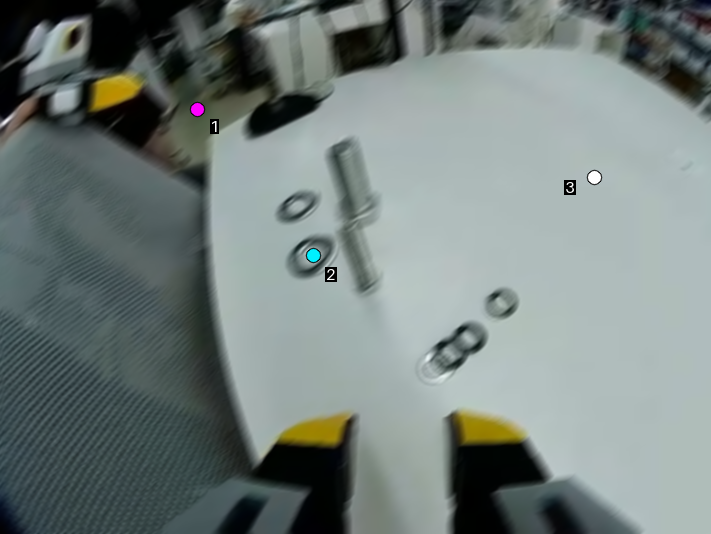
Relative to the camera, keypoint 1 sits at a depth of 129.2 inches.
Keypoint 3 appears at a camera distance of 8.3 inches.
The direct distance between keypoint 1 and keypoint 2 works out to 172.2 inches.
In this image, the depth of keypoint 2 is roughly 8.7 inches.
